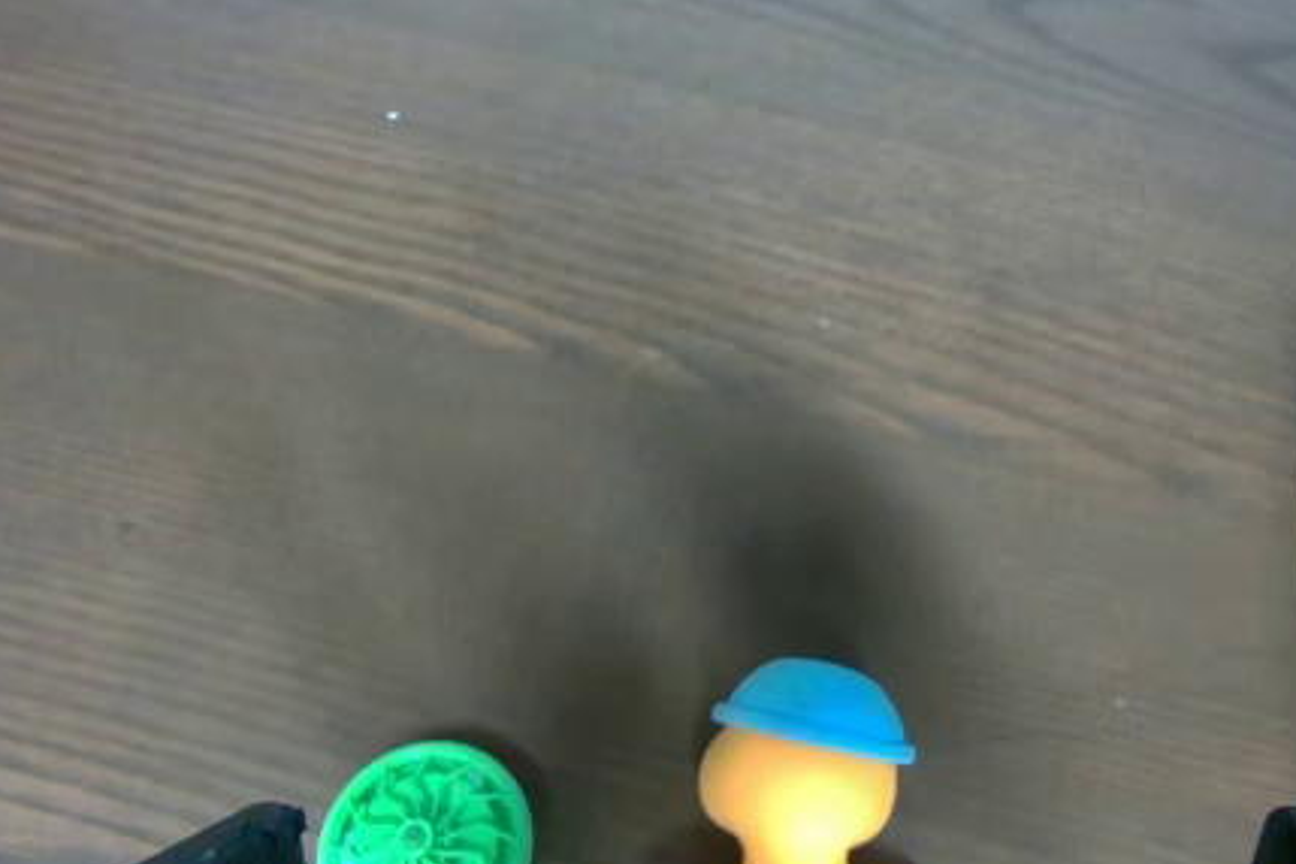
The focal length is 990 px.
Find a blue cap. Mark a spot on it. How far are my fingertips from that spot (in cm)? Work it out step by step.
Where the fingertips would meet: at (754, 860), depth ≈ 9.5 cm
Blue cap: at (808, 702), depth ≈ 25.0 cm
Forward = object depth - fingertip depth = 25.0 - 9.5 = 15.5 cm
Right of the fingertips ≈ 1.2 cm
Down from the fingertips ≈ 1.4 cm
Straight-line distance = √(forward² + right² + down²) = √(15.5² + 1.2² + 1.4²) = 15.6 cm
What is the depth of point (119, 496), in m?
0.299
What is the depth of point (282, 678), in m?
0.281
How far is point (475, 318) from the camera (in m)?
0.344
